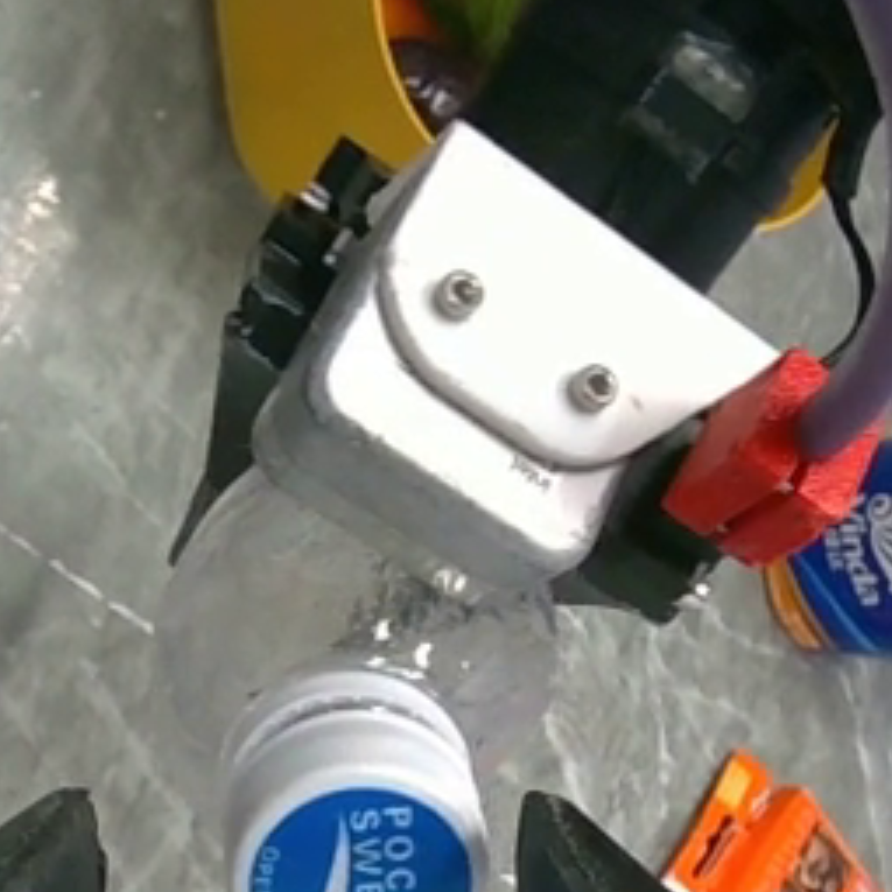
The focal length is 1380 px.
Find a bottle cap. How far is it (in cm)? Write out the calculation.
Location: (351, 802)
Endpoints: (225, 827), (484, 827)
Size in pixels = 484 - 225 = 259 px
Real size ≈ 2.8 cm
Depth = focal length × real size / size in pixels = 1380 × 2.8 / 259 = 14.9 cm
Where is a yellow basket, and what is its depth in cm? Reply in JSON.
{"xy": [313, 85], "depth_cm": 41.8}
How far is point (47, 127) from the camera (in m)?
0.448
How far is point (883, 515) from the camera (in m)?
0.595
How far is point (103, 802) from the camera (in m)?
0.474
